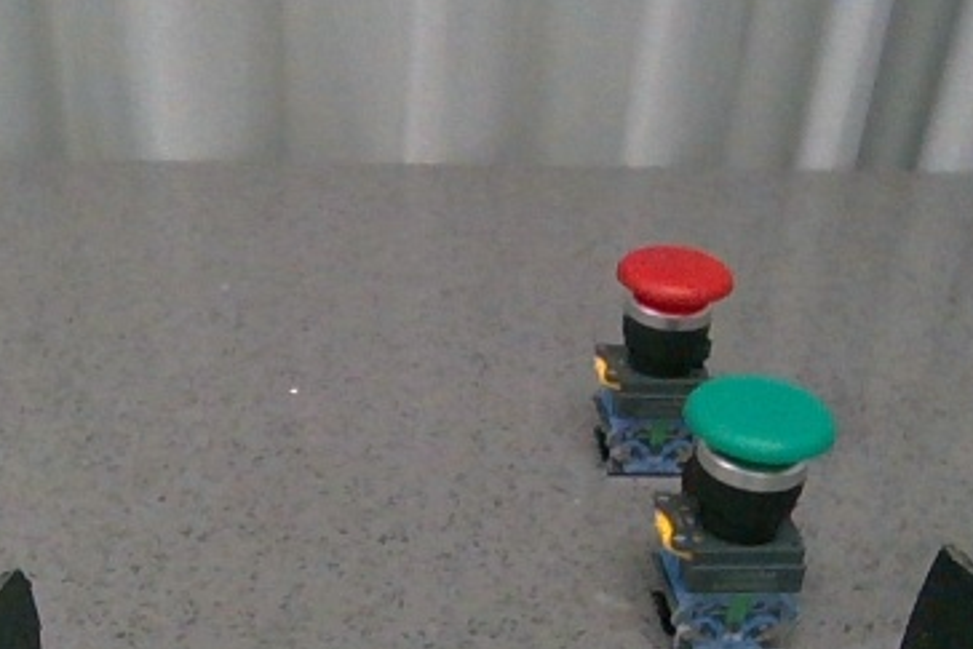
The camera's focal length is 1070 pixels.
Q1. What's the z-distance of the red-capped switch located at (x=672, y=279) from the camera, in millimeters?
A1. Maybe 349 mm.

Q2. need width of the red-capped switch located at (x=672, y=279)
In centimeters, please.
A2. Just about 3.6 cm.

